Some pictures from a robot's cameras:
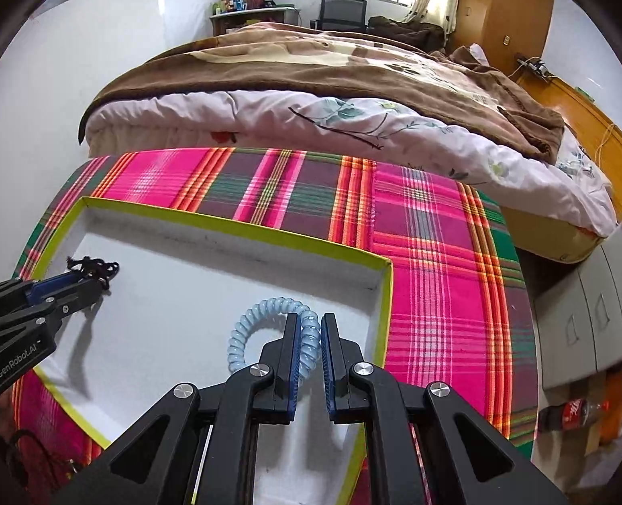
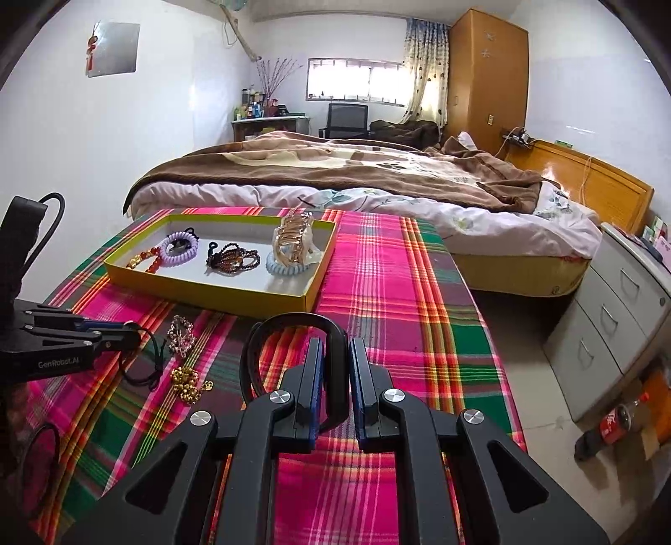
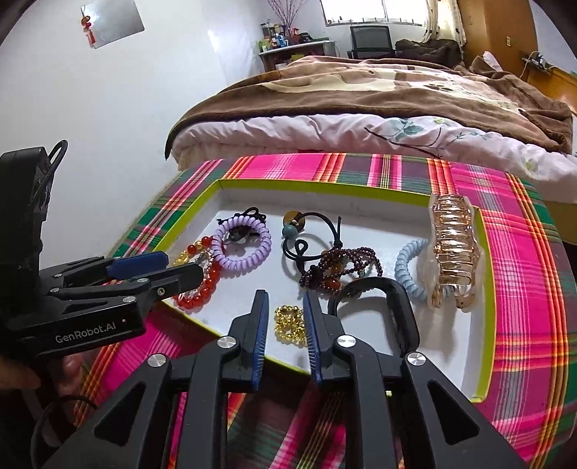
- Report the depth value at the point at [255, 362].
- ~71mm
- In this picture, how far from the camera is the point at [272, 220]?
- ~235mm
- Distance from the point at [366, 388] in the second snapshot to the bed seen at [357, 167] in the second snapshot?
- ~987mm
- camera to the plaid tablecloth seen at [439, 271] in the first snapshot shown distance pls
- ~170mm
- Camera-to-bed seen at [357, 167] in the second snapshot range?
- ~940mm
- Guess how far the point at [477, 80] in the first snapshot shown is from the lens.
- ~899mm
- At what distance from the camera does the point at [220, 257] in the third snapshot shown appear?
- ~198mm
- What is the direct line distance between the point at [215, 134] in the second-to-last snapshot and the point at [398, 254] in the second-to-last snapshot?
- ~2447mm
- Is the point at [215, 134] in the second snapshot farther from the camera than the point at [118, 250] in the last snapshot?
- yes
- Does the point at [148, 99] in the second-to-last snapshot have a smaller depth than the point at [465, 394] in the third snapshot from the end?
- no
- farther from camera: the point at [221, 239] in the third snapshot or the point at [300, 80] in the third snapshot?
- the point at [300, 80] in the third snapshot
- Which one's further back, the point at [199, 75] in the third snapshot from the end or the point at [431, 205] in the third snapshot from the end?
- the point at [199, 75] in the third snapshot from the end
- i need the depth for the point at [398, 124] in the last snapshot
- ~460mm
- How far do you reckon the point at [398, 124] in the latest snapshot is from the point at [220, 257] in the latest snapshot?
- ~503mm
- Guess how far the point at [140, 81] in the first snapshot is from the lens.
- ~451mm
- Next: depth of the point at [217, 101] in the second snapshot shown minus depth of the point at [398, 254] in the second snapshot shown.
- ~1505mm
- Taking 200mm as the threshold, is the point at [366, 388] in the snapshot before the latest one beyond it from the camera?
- no
